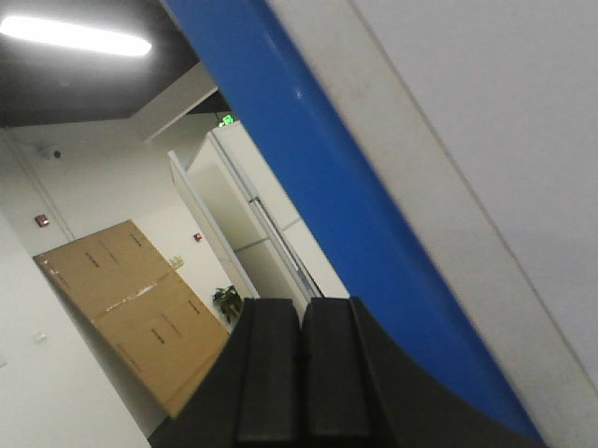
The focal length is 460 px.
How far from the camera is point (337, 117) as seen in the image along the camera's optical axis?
22.5 centimetres

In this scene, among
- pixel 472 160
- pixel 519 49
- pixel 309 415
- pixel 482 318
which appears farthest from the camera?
pixel 482 318

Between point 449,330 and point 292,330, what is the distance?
16.0 cm

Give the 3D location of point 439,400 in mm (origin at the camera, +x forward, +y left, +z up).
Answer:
(76, -23, -32)

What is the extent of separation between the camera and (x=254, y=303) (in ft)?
0.384

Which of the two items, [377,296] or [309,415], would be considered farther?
[377,296]

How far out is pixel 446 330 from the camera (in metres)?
0.236

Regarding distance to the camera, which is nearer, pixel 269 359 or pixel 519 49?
pixel 269 359

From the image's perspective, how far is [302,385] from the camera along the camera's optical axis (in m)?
0.084

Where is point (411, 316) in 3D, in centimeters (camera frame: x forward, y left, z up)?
(24.5, -6.0, -5.7)

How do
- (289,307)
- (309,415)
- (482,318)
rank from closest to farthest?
1. (309,415)
2. (289,307)
3. (482,318)

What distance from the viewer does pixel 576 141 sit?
174 mm

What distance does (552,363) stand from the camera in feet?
0.708

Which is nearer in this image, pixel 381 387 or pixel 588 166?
pixel 381 387

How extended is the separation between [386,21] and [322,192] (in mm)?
88

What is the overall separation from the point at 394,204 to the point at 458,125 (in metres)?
0.052

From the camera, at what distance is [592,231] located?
18.3 centimetres

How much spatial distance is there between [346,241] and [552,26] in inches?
5.23

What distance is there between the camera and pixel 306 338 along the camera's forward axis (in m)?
0.098

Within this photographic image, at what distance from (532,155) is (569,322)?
77 millimetres

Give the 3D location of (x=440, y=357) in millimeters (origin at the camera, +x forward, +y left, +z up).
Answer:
(246, -75, -79)

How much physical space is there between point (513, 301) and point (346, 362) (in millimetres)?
152

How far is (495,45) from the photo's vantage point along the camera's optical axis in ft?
0.583
